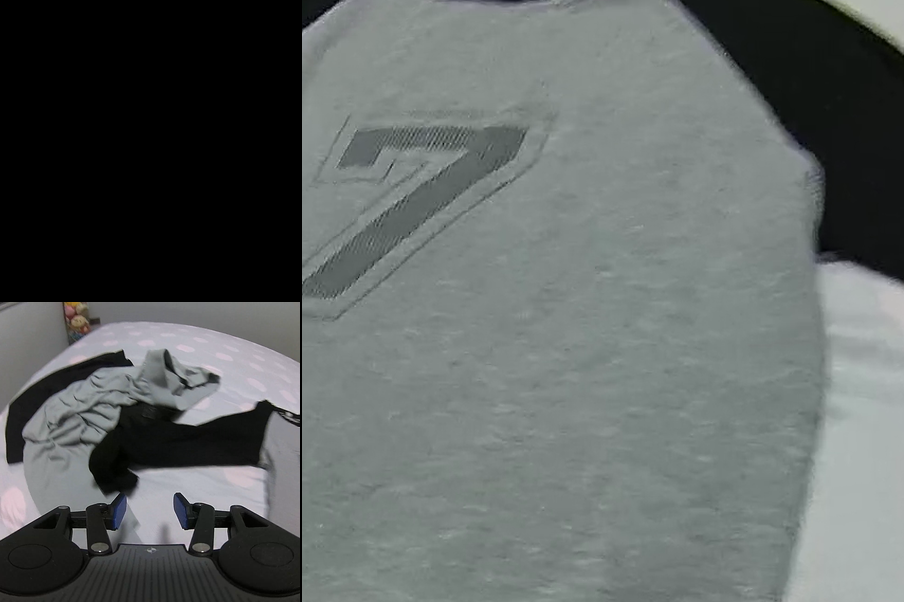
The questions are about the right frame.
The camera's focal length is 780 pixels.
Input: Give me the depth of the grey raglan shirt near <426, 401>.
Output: About 0.274 meters
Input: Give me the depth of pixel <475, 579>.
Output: About 0.236 meters
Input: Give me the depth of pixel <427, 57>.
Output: About 0.384 meters
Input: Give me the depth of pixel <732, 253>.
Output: About 0.296 meters
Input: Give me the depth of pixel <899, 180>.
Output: About 0.310 meters
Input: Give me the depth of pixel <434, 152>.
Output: About 0.343 meters
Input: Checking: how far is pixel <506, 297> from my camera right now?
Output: About 0.294 meters
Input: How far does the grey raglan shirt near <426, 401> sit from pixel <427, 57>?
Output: About 0.195 meters
